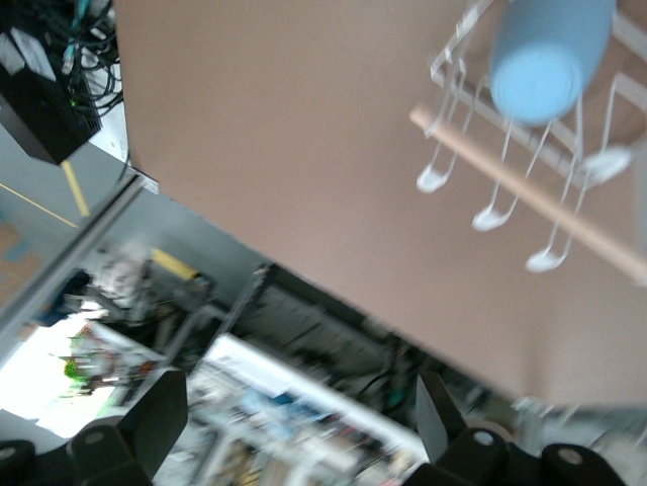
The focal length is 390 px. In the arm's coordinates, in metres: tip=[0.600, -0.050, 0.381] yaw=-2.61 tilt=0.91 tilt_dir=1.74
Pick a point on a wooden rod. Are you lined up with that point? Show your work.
Wooden rod: pixel (621, 255)
Where the gripper would land, going straight down: (430, 121)
Gap right in the image: about 0.168 m
Gap up in the image: about -0.083 m
Image right, in the arm's axes = (cos(yaw), sin(yaw)) = (cos(-2.61), sin(-2.61)) = (-0.862, -0.507)
Image up, in the arm's axes = (-sin(yaw), cos(yaw)) = (0.507, -0.862)
Move = gap right * image right + gap up * image up = 0.168 * (-0.862, -0.507) + (-0.083) * (0.507, -0.862) = (-0.187, -0.014) m
New position = tip + move = (0.600, -0.050) + (-0.187, -0.014) = (0.413, -0.064) m
Length of the move = sqrt((-0.187)^2 + (-0.014)^2) = 0.188 m
Lined up (within 0.02 m)? 0.188 >= 0.02, so no
